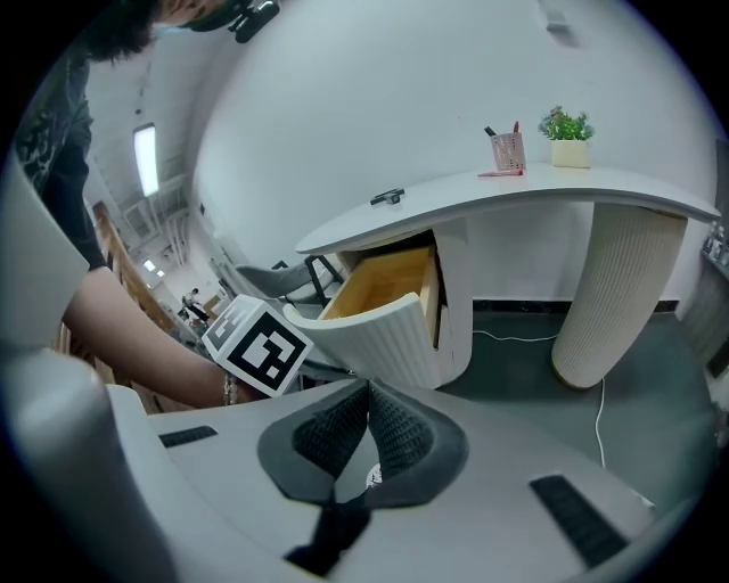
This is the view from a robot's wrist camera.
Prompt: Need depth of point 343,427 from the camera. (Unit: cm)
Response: about 7.5 centimeters

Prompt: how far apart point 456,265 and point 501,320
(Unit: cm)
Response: about 74.4 centimeters

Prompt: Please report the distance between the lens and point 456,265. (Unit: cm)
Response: about 41.4 centimeters

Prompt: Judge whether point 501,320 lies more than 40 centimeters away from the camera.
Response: yes

